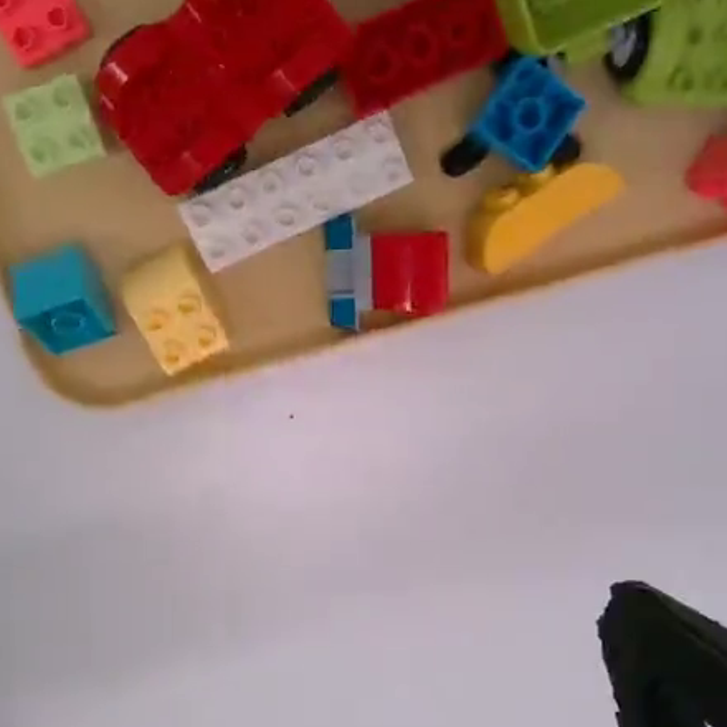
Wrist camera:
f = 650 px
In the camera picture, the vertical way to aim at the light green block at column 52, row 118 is up.
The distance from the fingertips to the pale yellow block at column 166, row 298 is 21 centimetres.
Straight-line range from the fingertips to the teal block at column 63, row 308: 22 centimetres.
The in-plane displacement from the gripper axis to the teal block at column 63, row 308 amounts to 10 centimetres to the left and 2 centimetres down.
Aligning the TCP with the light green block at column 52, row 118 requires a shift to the left.
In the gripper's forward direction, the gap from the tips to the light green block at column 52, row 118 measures 22 centimetres.
